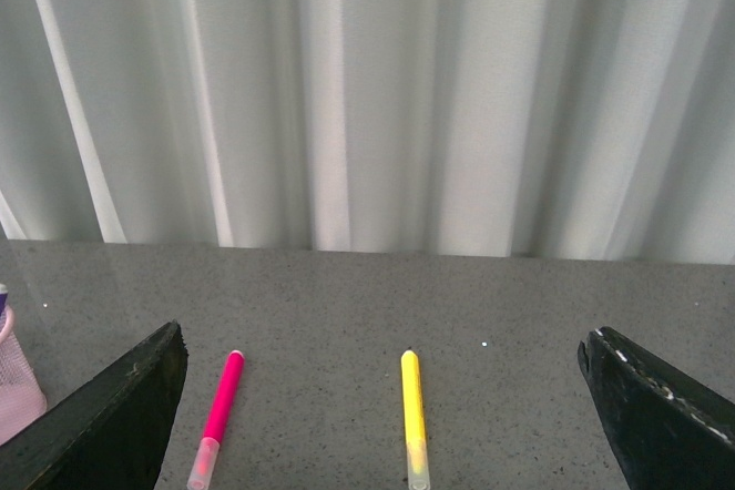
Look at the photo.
<question>How far ahead, along the approach direction, is the pink pen at x=220, y=415 from the gripper fingers? Measure in mm. A rough figure will do.</question>
<answer>139</answer>
<question>How far left/right must the TCP travel to sit in line with the pink pen at x=220, y=415? Measure in mm. A rough figure will do. Use signs: + is right.</question>
<answer>-109</answer>
<question>What is the forward (approach-axis) distance from the jaw tips to the yellow marker at x=414, y=412? Measure in mm. A rough figure will do.</question>
<answer>139</answer>
<question>In which lateral direction, left or right, does the yellow marker at x=414, y=412 sit relative to the gripper?</question>
<answer>right</answer>
